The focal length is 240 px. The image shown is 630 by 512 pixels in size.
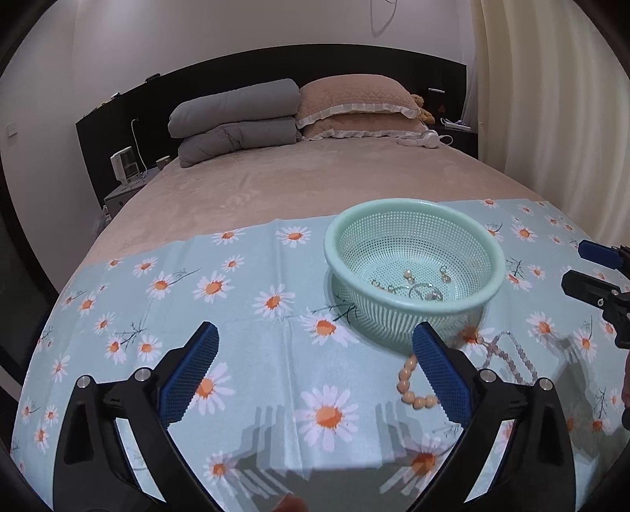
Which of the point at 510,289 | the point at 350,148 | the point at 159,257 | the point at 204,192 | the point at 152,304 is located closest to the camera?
the point at 510,289

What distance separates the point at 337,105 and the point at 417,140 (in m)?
0.426

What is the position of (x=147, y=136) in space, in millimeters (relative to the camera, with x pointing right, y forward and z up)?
(-1120, 1203, 804)

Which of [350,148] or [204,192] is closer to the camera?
[204,192]

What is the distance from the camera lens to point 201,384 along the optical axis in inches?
8.16

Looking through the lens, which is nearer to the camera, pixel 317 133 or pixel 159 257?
pixel 159 257

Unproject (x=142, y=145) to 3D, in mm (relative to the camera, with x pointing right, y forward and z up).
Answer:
(-1172, 1220, 752)

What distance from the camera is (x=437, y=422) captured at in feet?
0.527

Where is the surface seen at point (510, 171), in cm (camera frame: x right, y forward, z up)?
(120.5, 105.3, 52.1)

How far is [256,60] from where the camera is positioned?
1081 millimetres

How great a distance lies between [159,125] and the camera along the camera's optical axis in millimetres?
1182

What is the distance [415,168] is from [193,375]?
2.508 feet

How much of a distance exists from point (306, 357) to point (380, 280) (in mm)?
141

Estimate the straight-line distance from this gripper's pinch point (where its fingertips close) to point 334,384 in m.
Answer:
0.115

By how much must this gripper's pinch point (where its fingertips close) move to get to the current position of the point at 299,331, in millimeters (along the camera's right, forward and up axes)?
(-16, 126, -47)

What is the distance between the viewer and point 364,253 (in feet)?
1.136

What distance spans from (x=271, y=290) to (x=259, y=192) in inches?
14.30

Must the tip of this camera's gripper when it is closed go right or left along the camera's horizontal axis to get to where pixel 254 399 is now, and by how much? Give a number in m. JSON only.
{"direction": "left", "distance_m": 0.056}

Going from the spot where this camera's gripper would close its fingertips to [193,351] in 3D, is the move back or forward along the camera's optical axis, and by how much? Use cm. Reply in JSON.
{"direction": "back", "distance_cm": 4.7}

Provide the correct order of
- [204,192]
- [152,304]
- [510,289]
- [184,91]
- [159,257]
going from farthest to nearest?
1. [184,91]
2. [204,192]
3. [159,257]
4. [152,304]
5. [510,289]

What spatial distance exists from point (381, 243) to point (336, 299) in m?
0.123

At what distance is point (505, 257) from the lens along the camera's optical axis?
1.053 ft

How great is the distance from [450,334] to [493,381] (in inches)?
8.04

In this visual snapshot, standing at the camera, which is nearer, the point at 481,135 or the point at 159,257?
the point at 159,257

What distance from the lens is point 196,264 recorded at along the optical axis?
37.1 cm

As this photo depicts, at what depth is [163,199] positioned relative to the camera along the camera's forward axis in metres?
0.671

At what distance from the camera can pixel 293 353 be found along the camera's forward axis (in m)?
0.236
